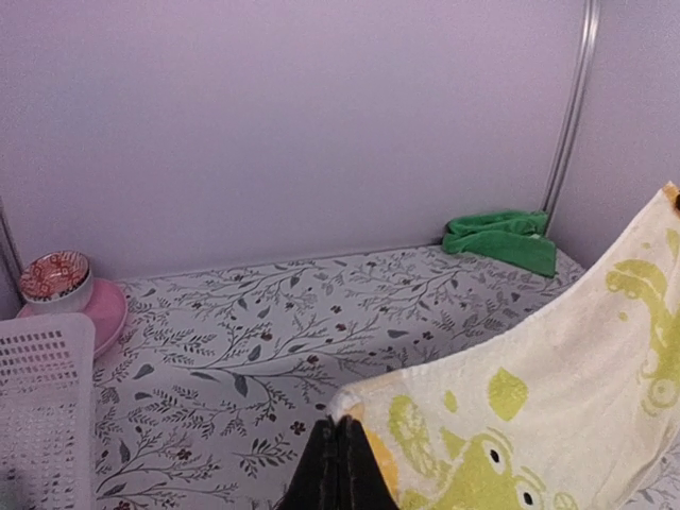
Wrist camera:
Query: Estimate the distance between the camera and the spot at (x=421, y=38).
1. 5 cm
2. 12 cm
3. 25 cm
4. 54 cm
Result: 4
Query: The spot at (x=173, y=248) closer than the spot at (x=323, y=250)?
1. No
2. Yes
Result: 2
Query: How far away from the viewer does the spot at (x=641, y=203) sit?
1. 59 cm
2. 37 cm
Result: 1
